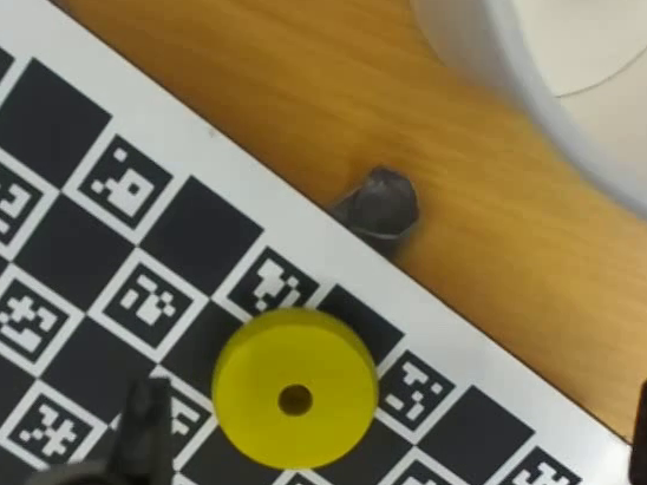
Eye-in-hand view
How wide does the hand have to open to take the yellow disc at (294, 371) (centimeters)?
3.6
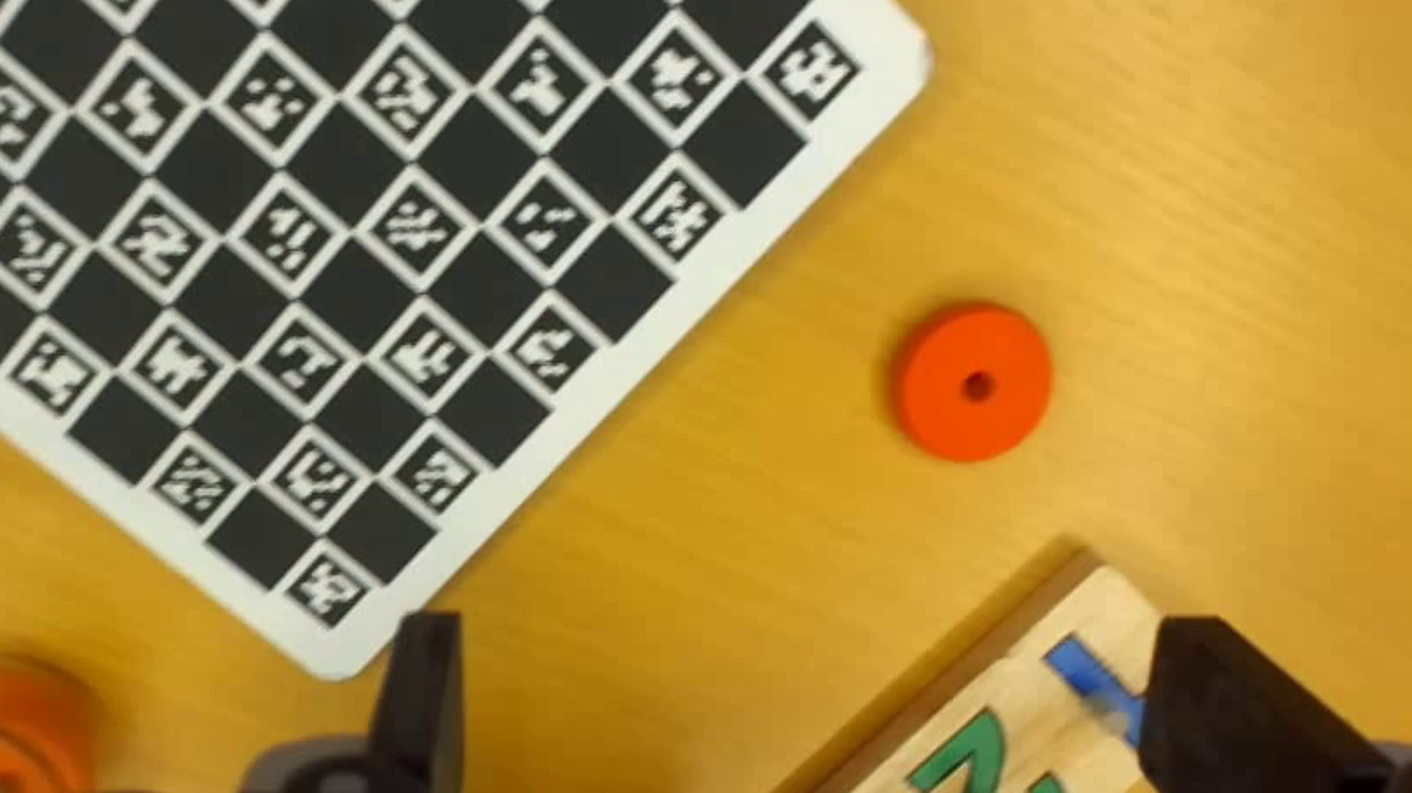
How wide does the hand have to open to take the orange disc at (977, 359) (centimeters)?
3.6
